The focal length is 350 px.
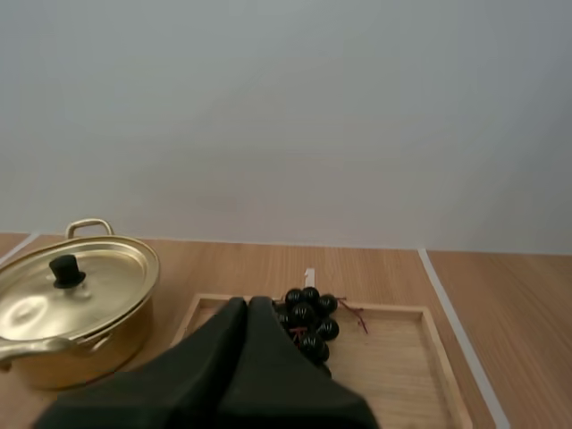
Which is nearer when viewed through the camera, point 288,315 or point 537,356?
point 288,315

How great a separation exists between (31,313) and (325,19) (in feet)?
1.361

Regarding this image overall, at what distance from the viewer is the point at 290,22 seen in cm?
38.7

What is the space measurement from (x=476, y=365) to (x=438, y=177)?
0.778 ft

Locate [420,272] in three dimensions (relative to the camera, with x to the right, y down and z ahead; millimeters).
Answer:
(177, 74, 470)

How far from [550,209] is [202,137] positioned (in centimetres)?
48.4

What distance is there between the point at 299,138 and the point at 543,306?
0.360 meters

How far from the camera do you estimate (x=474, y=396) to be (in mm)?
308

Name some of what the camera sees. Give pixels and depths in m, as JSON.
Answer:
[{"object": "pot", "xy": [72, 305], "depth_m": 0.309}, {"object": "grapes", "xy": [306, 315], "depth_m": 0.308}, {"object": "tray", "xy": [393, 358], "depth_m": 0.336}]

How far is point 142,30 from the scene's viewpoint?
1.326 ft

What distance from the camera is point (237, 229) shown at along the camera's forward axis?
20.82 inches

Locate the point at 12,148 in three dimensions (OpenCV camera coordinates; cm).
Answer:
(-40.1, -10.0, 49.5)

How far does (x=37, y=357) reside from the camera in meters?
0.274

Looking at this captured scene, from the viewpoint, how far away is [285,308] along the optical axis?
13.15 inches

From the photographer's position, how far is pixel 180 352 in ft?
0.240

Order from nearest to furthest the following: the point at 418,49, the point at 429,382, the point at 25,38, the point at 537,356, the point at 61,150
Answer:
the point at 429,382 < the point at 537,356 < the point at 418,49 < the point at 25,38 < the point at 61,150

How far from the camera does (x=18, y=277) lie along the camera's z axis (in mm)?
355

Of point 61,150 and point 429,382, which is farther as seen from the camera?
point 61,150
